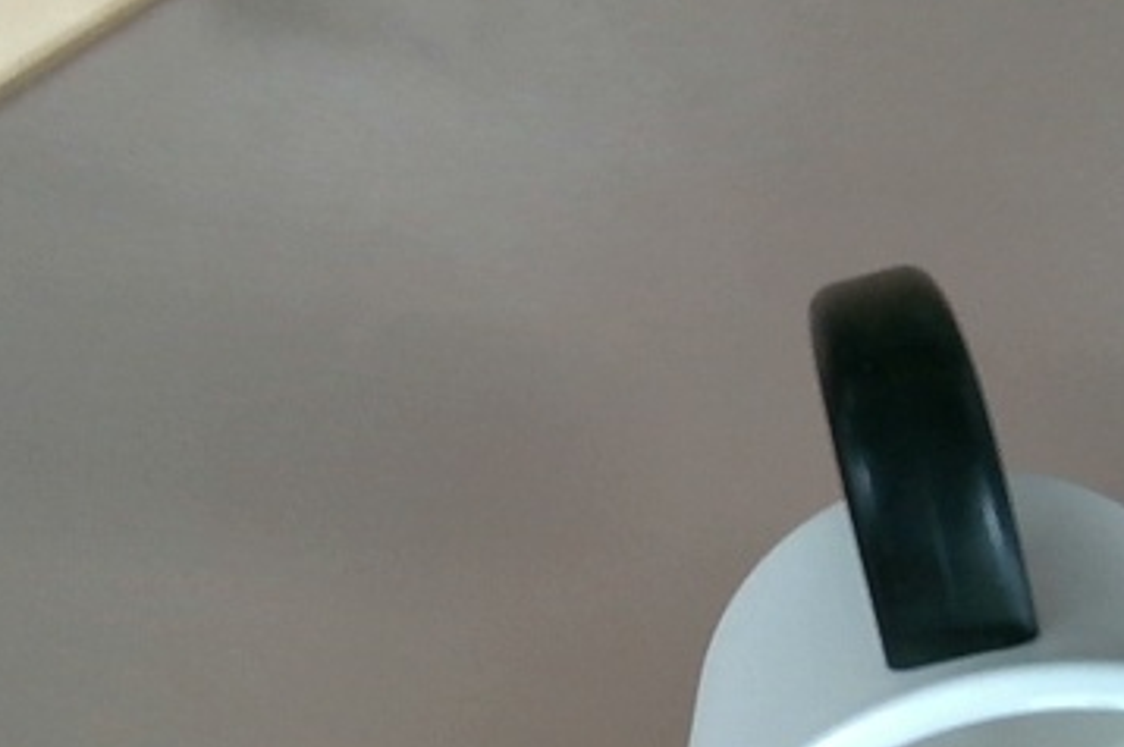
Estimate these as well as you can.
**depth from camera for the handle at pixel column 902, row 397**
around 4.8 inches

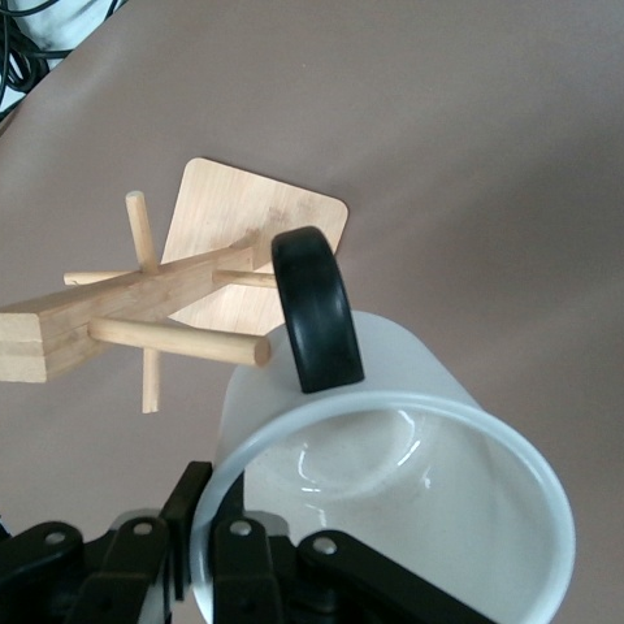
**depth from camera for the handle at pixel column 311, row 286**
around 4.8 inches

